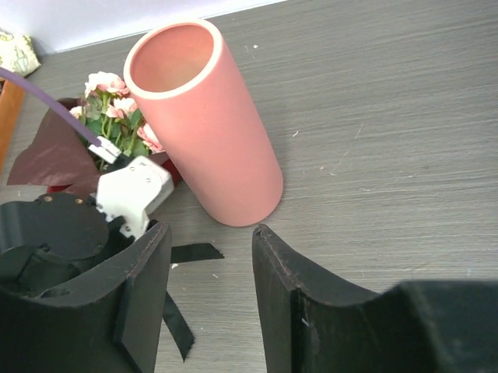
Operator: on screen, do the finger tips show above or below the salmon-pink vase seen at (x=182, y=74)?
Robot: Below.
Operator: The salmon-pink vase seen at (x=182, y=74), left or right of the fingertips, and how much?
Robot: Left: 2.9 centimeters.
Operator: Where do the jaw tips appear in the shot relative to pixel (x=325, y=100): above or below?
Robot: Below.
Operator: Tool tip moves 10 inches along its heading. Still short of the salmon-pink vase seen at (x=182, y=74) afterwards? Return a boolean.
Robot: False
